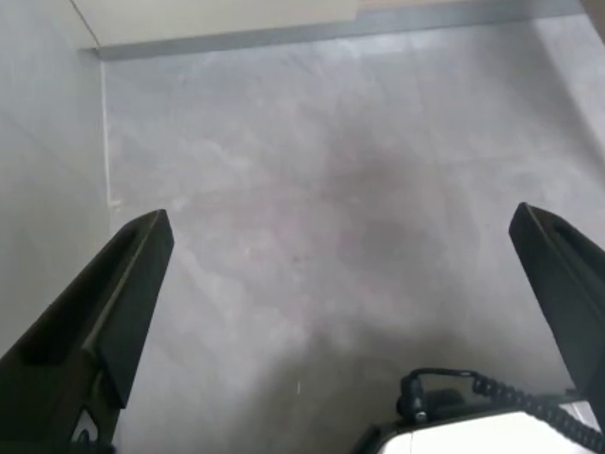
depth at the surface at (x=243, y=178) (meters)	0.781
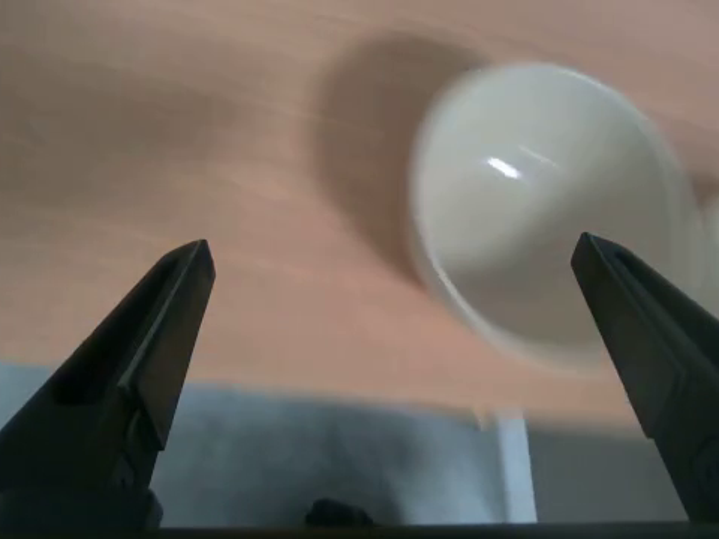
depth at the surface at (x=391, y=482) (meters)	1.025
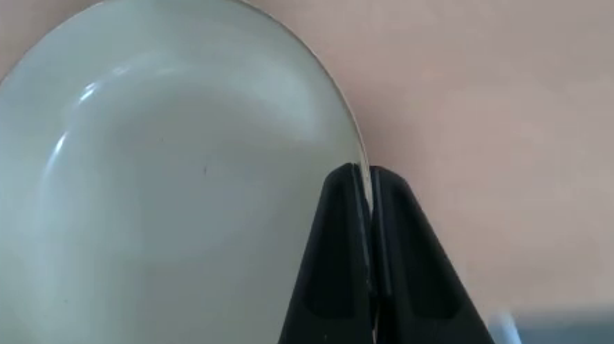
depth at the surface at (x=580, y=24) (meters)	0.190
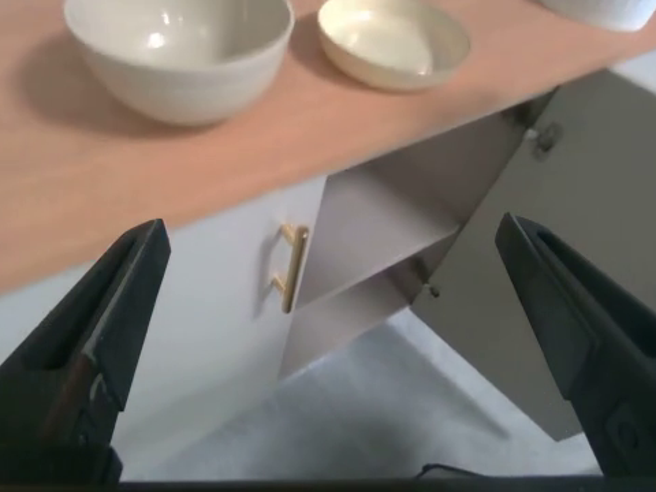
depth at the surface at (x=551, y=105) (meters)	0.622
